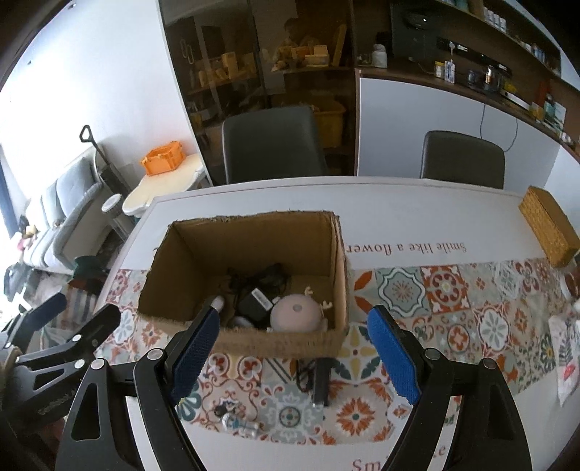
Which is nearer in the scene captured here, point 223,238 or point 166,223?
point 223,238

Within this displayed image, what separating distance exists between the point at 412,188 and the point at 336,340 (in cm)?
49.4

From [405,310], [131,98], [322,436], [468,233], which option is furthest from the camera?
[131,98]

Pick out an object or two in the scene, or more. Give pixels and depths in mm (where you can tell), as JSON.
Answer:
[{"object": "open cardboard box", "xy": [276, 339], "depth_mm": 195}, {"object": "cord", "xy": [321, 379]}, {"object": "woven yellow box", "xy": [547, 232]}, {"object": "table", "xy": [417, 203], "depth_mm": 483}, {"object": "small figure keychain", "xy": [237, 420], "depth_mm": 228}]

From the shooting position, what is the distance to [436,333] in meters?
0.289

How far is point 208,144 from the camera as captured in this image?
1.103 metres

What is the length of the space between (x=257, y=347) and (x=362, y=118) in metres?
0.952

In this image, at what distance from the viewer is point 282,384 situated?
10.96 inches

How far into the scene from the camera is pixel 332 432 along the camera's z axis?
0.225 m

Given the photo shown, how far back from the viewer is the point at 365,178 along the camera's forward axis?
0.561m

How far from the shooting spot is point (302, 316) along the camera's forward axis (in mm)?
287

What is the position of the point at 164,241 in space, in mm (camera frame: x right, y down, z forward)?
(-177, -11, 271)

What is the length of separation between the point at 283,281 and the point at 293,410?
202 mm

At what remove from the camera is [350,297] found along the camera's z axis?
1.167 ft

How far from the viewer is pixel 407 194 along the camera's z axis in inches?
20.00

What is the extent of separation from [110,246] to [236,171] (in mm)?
1729

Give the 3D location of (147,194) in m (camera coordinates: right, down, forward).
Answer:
(-0.931, -0.352, 1.175)

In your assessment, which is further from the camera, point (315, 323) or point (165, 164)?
point (165, 164)
